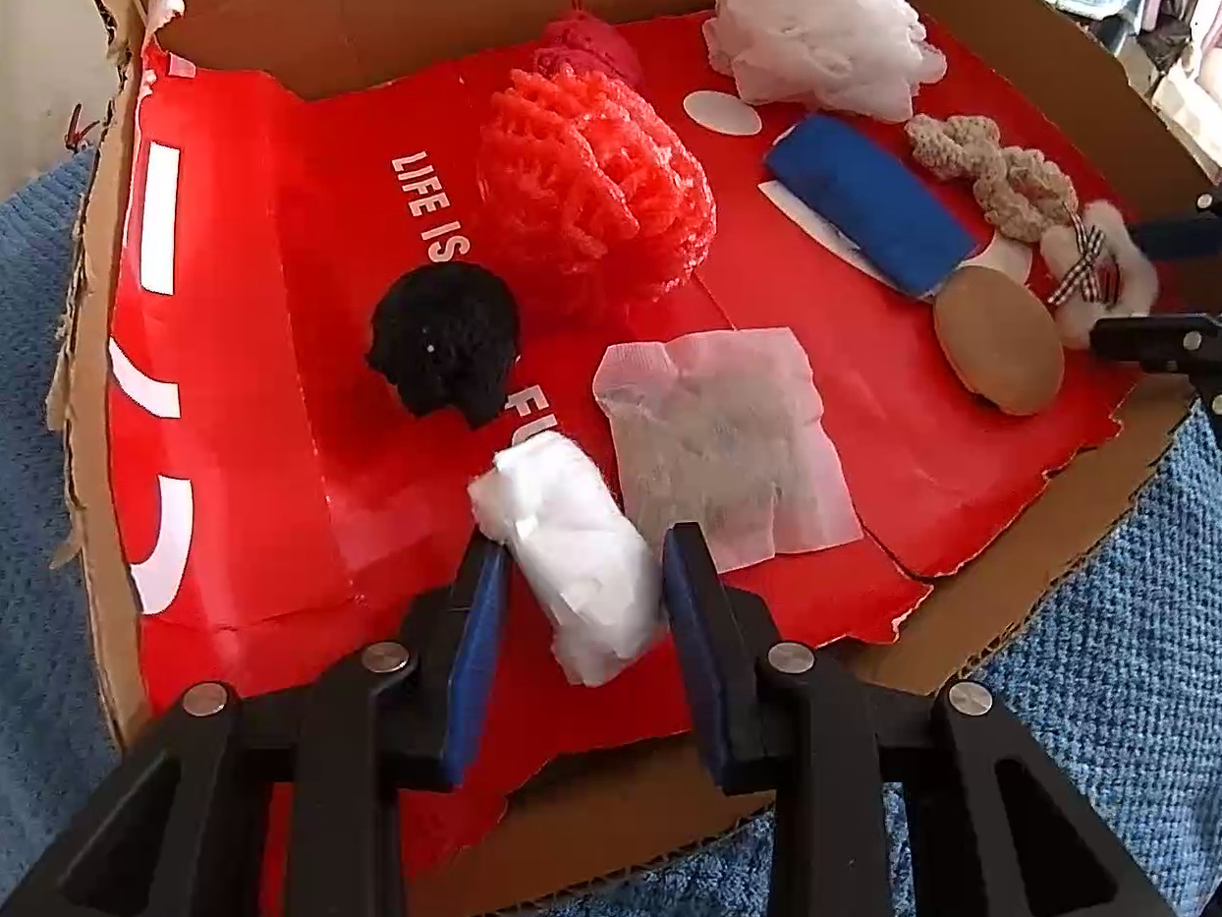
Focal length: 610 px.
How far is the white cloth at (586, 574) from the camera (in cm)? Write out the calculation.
Real span ~ 4.6 cm
Opposite edges: (512, 448), (636, 658)
Span in the image = sqrt((636 - 512)**2 + (658 - 448)**2) = 244 px
Depth = focal length * real span / span in the image = 610 * 4.6 / 244 = 11.5 cm
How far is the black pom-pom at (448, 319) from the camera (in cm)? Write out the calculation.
Real span ~ 3.4 cm
Opposite edges: (429, 412), (460, 262)
Span in the image = sqrt((460 - 429)**2 + (412 - 262)**2) = 153 px
Depth = focal length * real span / span in the image = 610 * 3.4 / 153 = 13.6 cm
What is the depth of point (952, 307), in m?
0.164
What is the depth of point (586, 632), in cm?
10.1
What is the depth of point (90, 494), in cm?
7.4
